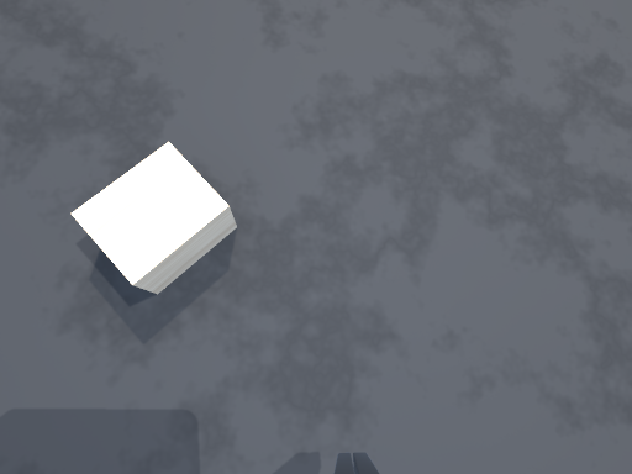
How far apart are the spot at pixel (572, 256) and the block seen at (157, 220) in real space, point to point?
17.7 centimetres.

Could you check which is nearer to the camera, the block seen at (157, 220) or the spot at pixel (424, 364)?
The block seen at (157, 220).

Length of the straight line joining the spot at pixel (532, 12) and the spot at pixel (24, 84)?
25.4 centimetres.

